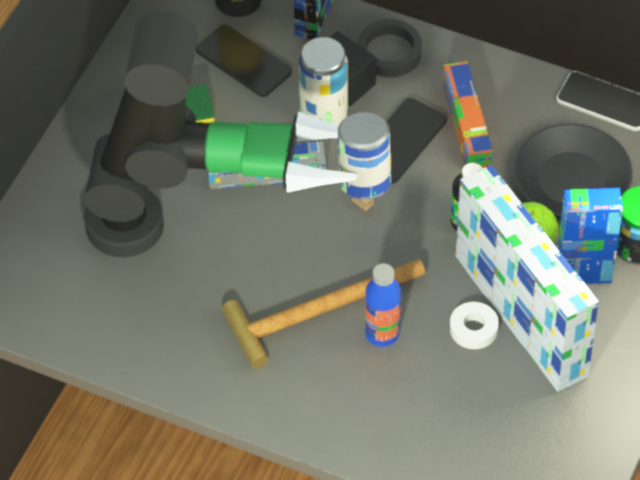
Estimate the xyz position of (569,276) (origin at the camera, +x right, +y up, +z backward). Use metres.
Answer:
(0.349, -0.051, -3.748)

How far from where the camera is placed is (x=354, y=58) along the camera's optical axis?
163.21 inches

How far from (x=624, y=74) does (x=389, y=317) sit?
1.008m

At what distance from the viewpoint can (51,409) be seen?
461.9 cm

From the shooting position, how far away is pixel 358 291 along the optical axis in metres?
3.942

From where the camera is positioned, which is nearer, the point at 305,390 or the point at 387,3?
the point at 305,390

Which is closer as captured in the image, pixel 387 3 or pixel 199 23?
pixel 199 23

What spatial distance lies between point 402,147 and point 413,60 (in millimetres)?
163

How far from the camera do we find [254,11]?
4.293 m

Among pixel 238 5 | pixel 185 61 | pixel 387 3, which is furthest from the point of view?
pixel 387 3

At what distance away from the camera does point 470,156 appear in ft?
13.354

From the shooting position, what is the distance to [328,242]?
4.023 meters

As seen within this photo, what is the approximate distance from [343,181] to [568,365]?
41.4 cm

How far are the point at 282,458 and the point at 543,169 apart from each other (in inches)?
25.29

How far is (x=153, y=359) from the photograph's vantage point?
3901 mm

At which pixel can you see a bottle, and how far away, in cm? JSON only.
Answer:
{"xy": [382, 307], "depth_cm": 383.1}

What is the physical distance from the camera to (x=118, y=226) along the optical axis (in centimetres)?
398.5

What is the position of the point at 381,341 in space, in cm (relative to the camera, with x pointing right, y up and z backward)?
(9.0, -14.8, -390.1)
